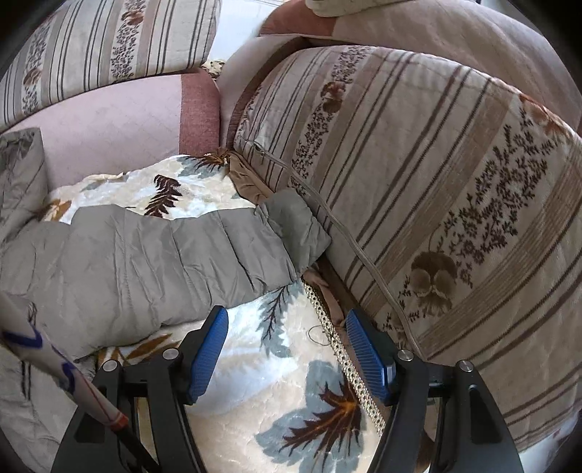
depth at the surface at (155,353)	18.7 centimeters
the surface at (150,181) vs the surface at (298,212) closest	the surface at (298,212)
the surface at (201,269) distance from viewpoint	24.0 centimeters
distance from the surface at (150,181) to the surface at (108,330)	32.7 centimeters
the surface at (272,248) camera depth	29.9 centimeters
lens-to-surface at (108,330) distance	13.5 centimeters
